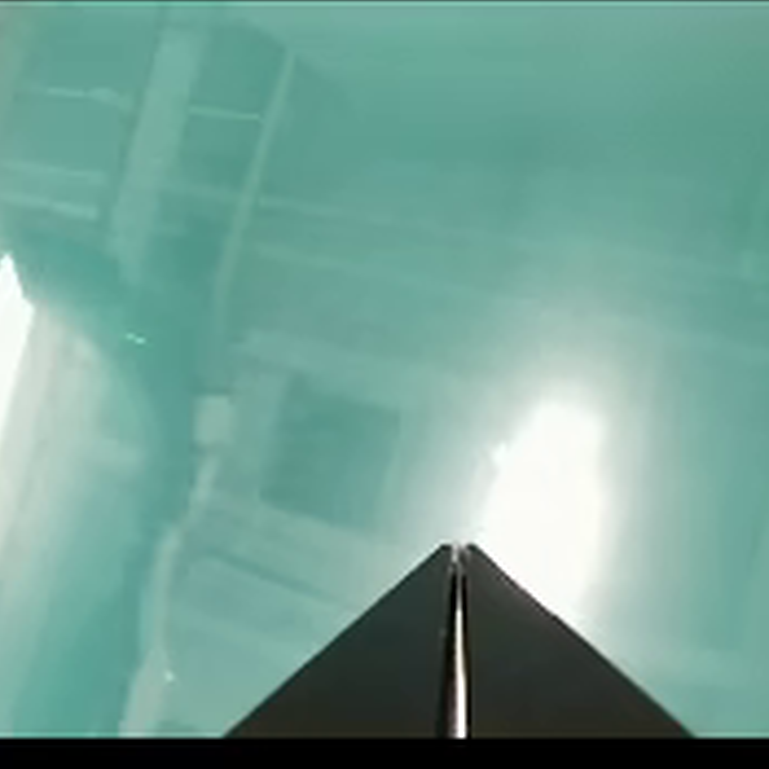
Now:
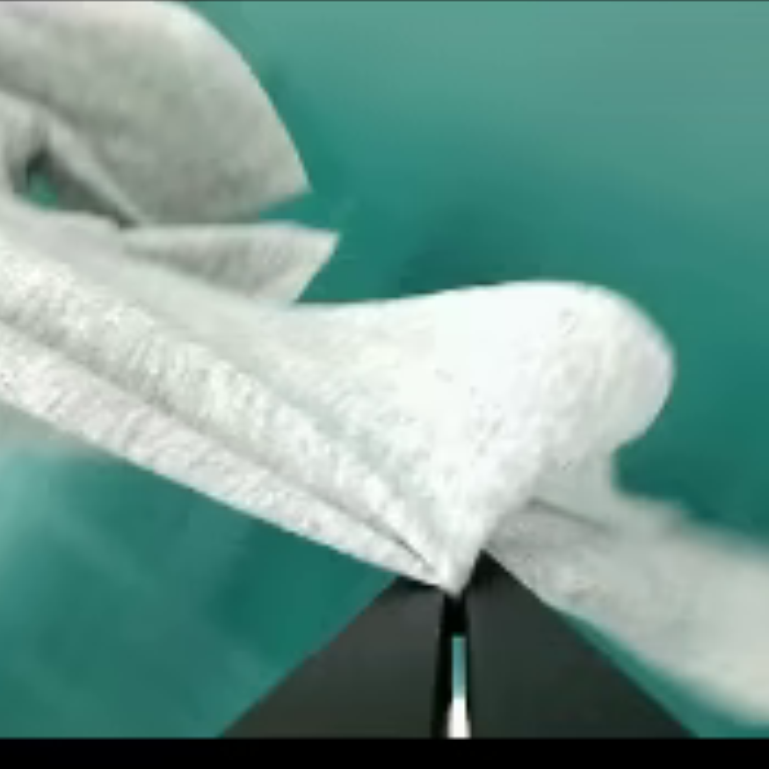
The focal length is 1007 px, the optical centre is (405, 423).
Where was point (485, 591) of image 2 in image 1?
on the gripper
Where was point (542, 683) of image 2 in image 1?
on the gripper
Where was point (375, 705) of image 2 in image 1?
on the gripper
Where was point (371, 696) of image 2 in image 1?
on the gripper
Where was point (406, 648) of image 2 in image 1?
on the gripper
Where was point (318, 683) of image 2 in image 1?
on the gripper
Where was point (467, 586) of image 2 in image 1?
on the gripper
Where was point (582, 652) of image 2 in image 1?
on the gripper
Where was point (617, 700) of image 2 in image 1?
on the gripper
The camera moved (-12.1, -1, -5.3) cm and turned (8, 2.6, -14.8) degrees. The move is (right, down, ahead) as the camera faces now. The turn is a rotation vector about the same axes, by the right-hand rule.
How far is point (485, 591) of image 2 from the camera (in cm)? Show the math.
In image 1: it moves with the camera, so can't triangulate
Depth ≈ 14.5 cm
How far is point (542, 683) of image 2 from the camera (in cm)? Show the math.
In image 1: it moves with the camera, so can't triangulate
Depth ≈ 11.4 cm
